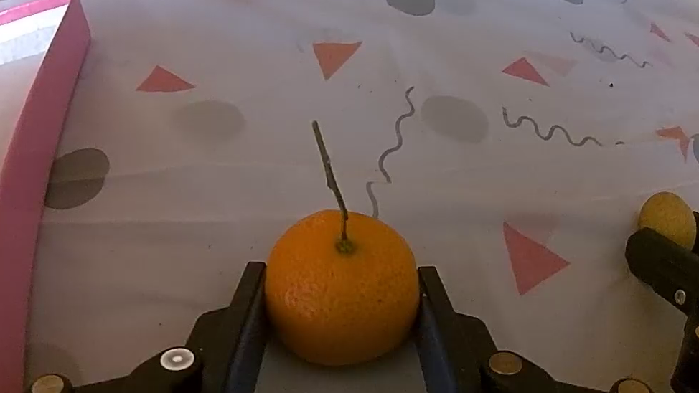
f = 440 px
Depth estimate for the orange fruit near (336, 307), please. (in m)
0.093
Not the length, the width: how wide is the orange fruit near (336, 307), in m?
0.037
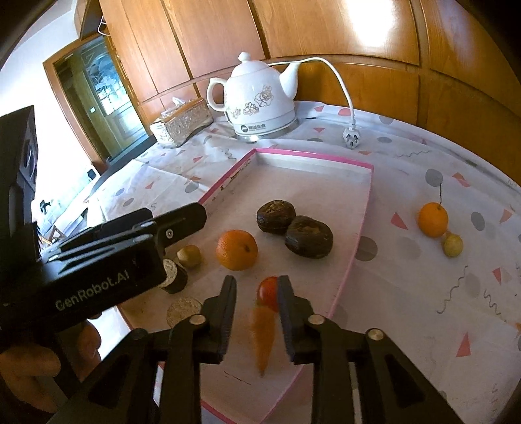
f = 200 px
Depth estimate for the small yellow fruit near (189, 256), please. (in m)
0.197
Not the length, the width: how wide is the orange near (236, 250), in m?
0.038
